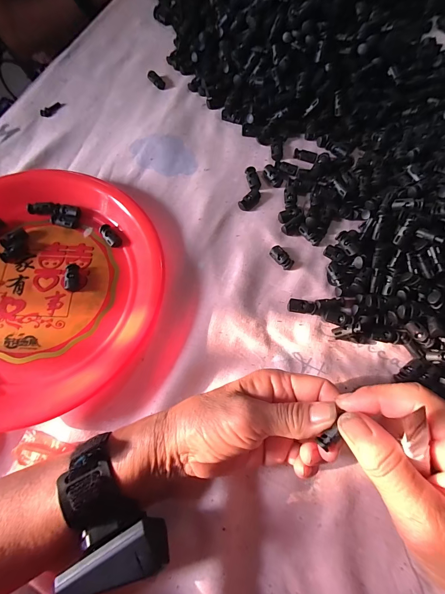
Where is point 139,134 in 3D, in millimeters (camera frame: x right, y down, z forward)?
(-103, -201, 353)

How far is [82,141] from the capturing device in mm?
358

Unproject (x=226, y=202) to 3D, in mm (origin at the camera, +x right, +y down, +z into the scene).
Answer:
(4, -109, 328)

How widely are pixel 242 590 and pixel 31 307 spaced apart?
0.998 ft

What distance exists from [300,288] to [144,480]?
0.218 meters

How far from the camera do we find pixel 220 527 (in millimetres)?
223

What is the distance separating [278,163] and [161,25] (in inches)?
11.82

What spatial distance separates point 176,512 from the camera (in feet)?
0.765

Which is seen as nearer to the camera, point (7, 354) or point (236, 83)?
point (7, 354)

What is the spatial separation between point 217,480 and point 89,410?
0.128m

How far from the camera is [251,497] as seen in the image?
0.239 meters

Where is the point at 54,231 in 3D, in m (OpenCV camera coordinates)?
(-0.186, -0.072, 0.315)

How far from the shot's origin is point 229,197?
0.331m

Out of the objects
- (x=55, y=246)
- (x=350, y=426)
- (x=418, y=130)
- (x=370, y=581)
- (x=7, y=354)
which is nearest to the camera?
(x=350, y=426)

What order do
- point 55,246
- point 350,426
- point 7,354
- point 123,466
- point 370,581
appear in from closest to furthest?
point 350,426 < point 123,466 < point 370,581 < point 7,354 < point 55,246

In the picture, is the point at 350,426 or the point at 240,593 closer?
the point at 350,426

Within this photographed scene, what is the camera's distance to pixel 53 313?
28.1cm

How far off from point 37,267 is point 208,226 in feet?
0.608

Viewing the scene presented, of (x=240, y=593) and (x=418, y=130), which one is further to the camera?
(x=418, y=130)

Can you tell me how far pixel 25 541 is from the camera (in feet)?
0.620

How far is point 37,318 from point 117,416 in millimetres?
123

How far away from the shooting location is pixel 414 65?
0.341 meters

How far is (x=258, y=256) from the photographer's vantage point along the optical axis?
30.8 cm
